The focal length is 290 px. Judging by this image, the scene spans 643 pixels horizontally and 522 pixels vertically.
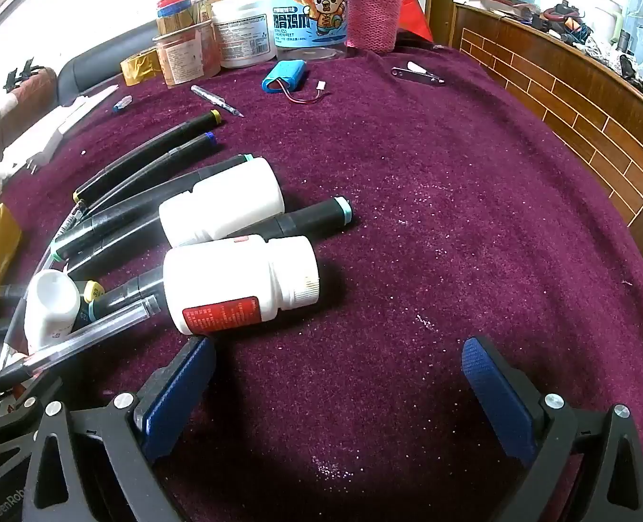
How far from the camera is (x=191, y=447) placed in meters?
0.090

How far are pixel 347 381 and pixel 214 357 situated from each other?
0.053 metres

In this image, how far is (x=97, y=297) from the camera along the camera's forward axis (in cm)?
11.9

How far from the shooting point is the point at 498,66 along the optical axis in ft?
2.279

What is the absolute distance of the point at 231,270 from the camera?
0.321ft

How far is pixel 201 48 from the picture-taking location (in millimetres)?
277

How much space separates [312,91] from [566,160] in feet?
0.808

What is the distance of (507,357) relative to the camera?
0.342 ft

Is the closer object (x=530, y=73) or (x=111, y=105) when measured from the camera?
(x=111, y=105)

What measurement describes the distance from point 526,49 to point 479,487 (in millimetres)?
1035

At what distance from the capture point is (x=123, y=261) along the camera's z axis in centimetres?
14.2

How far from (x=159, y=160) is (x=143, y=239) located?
0.072 m

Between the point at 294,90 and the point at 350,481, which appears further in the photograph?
the point at 294,90

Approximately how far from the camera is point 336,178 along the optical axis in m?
0.174

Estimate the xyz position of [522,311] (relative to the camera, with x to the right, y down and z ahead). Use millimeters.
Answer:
(97, 25, 116)

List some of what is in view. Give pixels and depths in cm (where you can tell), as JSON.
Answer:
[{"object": "wooden ledge", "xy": [596, 125]}, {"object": "desk", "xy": [453, 220], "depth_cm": 15.1}, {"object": "red-labelled bottle", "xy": [240, 286], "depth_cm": 9.7}]

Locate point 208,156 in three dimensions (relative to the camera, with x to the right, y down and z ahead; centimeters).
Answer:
(-8.6, -7.8, 19.7)

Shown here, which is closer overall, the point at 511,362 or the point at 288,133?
the point at 511,362
